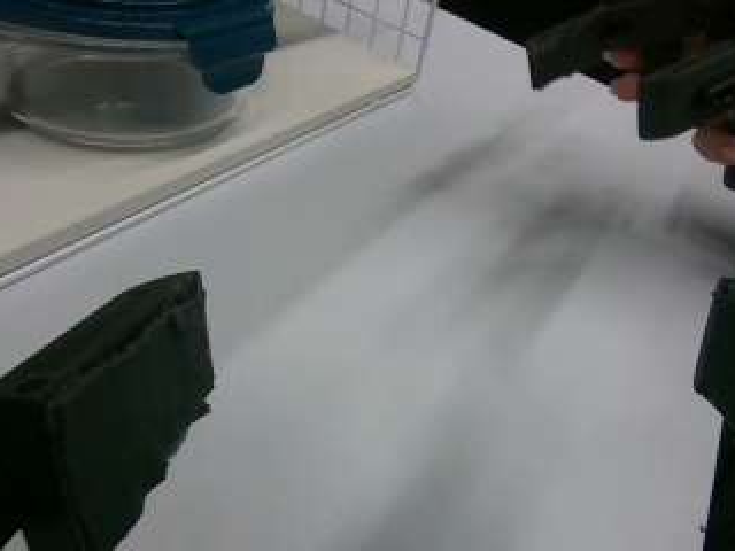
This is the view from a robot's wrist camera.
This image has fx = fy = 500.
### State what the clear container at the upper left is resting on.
A pale, off-white shelf or board

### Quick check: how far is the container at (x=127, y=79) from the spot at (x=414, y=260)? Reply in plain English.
About 0.154 meters apart.

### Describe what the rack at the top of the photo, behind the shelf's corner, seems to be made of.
It seems to be made of thin white metal wire.

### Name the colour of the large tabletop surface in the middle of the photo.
White

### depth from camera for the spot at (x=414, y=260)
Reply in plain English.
Looks like 0.258 meters.

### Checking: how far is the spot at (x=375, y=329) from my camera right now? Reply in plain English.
Approximately 0.222 meters.

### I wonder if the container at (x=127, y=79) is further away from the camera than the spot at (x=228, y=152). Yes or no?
No

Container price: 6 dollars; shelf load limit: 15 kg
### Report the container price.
6 dollars

